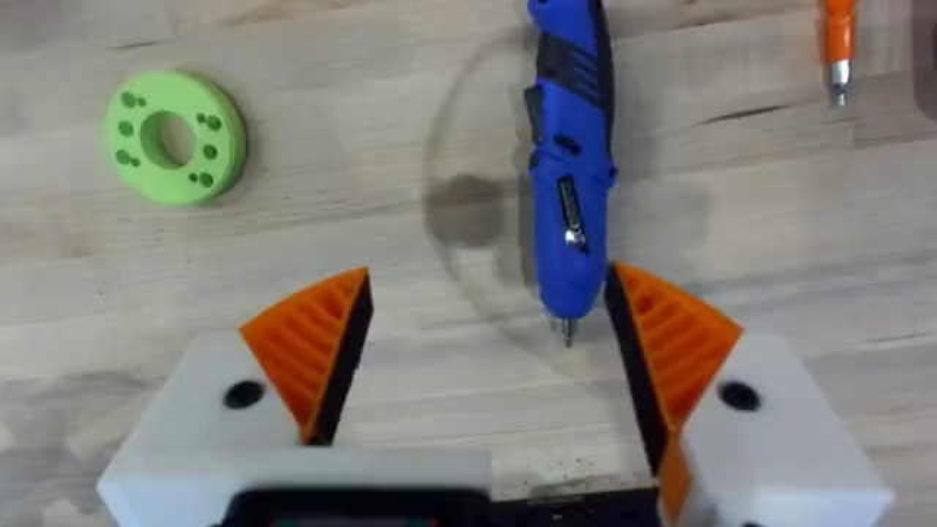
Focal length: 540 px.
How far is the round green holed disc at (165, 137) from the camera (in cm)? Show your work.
Actual size ≈ 8.9 cm
Edges: (107, 137), (243, 137)
Size in the image = 243 - 107 = 136 px
Depth = focal length · actual size / size in the image = 540 · 8.9 / 136 = 35.3 cm
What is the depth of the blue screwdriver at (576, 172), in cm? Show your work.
Actual size ≈ 5.4 cm
Edges: (530, 173), (615, 172)
Size in the image = √((615 - 530)² + (173 - 172)²) = 85 px
Depth = focal length · actual size / size in the image = 540 · 5.4 / 85 = 34.3 cm
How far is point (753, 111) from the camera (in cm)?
35.0
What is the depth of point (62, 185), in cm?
38.6
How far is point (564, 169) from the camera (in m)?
0.325
